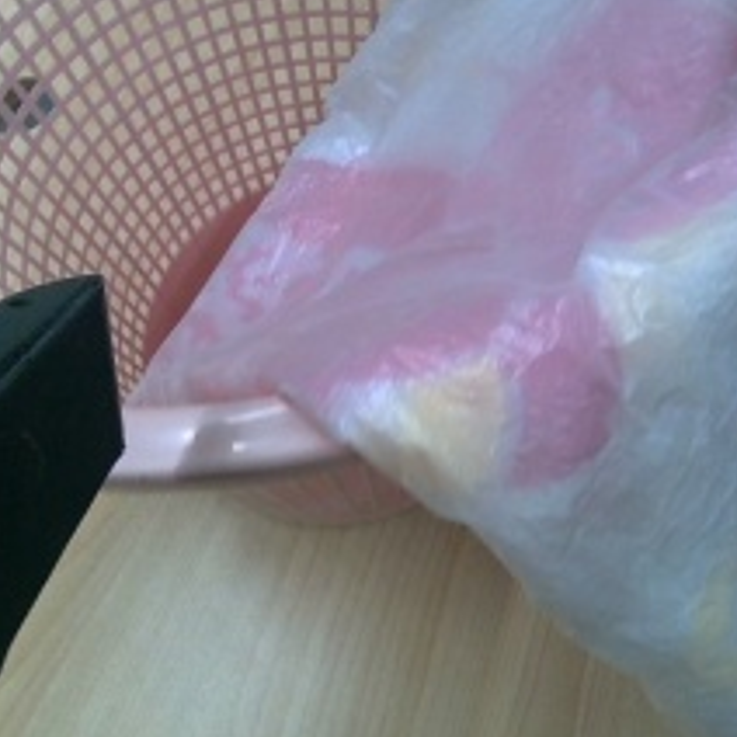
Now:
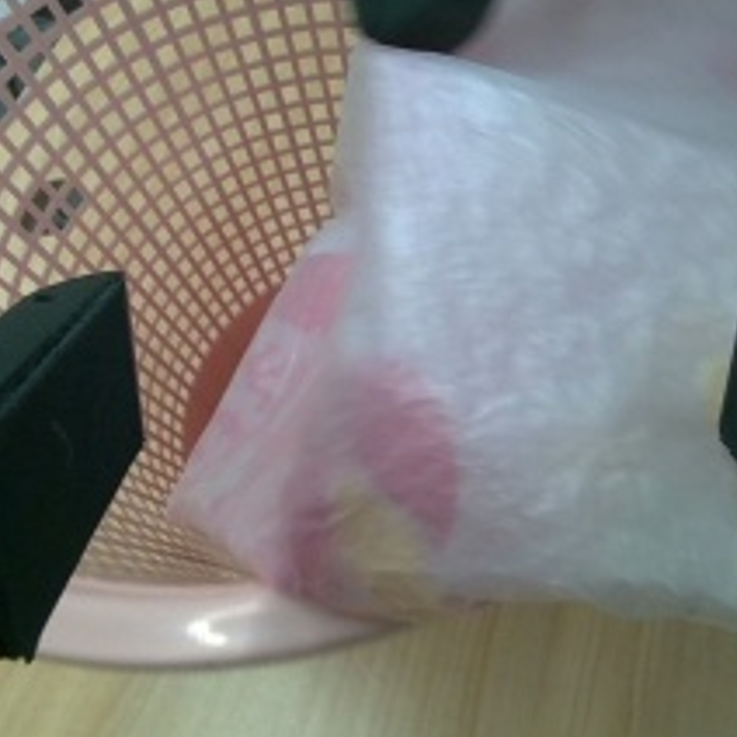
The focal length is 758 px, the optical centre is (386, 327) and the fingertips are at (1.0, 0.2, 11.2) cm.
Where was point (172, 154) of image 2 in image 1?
[145, 64]
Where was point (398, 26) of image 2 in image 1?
out of view
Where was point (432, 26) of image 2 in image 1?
out of view
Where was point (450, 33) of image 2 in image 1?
out of view
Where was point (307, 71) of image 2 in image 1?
out of view
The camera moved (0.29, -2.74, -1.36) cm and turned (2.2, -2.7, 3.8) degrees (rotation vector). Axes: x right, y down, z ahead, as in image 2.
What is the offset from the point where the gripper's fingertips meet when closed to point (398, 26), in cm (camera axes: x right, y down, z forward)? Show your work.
Match in image 1: out of view, so can't triangulate
Depth by eye ≈ 13.6 cm
Right of the camera = (x - centre x) * depth / focal length = (398 - 386) * 13.6 / 758 = 0.2 cm
Down from the camera = (y - centre y) * depth / focal length = (26 - 327) * 13.6 / 758 = -5.4 cm
From the fingertips = (right, down, depth) - fingertips = (0.2, -5.4, 13.6) - (1.0, 0.2, 11.2) = (-0.8, -5.6, 2.4) cm
Would closing now pinch that exact spot? no
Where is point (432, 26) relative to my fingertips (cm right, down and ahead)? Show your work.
Match in image 1: out of view, so can't triangulate
Depth by eye ≈ 13.5 cm
Right of the camera = (x - centre x) * depth / focal length = (432 - 386) * 13.5 / 758 = 0.8 cm
Down from the camera = (y - centre y) * depth / focal length = (26 - 327) * 13.5 / 758 = -5.4 cm
From the fingertips = (right, down, depth) - fingertips = (0.8, -5.4, 13.5) - (1.0, 0.2, 11.2) = (-0.2, -5.6, 2.3) cm
Would closing now pinch that exact spot? no
